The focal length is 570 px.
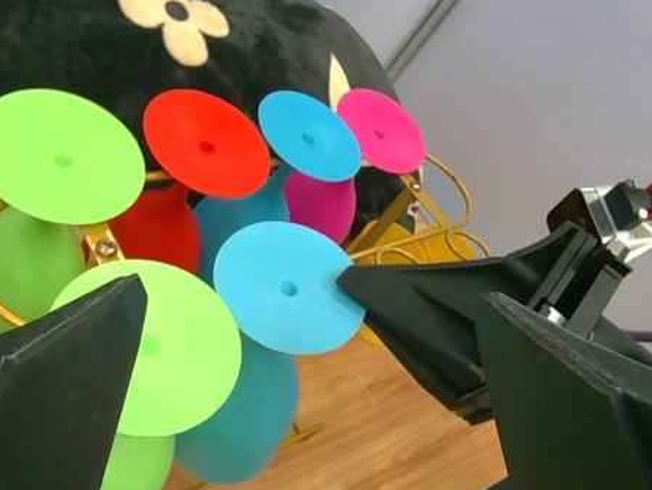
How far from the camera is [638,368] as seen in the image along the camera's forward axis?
9.7 centimetres

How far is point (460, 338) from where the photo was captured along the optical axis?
0.27 metres

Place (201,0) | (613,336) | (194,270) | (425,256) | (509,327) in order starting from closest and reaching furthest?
(509,327) → (613,336) → (194,270) → (201,0) → (425,256)

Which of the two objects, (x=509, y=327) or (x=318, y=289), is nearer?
(x=509, y=327)

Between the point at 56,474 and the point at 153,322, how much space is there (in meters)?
0.12

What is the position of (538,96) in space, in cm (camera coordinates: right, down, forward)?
(33.4, -23.4, 90.0)

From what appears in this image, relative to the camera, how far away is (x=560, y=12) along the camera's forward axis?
859 millimetres

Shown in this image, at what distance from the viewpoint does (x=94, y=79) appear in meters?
0.46

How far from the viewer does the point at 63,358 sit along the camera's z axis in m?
0.10

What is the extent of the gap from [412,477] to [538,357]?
2.030ft

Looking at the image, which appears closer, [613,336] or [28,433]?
[28,433]

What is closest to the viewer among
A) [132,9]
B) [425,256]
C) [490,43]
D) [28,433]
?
[28,433]

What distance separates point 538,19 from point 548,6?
0.077 ft

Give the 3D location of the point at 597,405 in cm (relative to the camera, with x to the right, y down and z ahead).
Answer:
(4.1, 2.4, 8.8)

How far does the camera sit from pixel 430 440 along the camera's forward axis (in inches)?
28.26

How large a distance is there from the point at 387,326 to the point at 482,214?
0.77 metres

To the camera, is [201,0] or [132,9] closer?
[132,9]

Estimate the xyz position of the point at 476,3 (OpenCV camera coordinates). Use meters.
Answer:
(0.256, -0.409, 0.961)

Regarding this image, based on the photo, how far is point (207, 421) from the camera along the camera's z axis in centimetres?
30.5

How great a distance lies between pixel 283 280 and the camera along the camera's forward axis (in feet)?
0.90

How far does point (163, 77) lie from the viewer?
494mm

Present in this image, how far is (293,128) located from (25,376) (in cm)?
29.1

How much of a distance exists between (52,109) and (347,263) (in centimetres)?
16.1
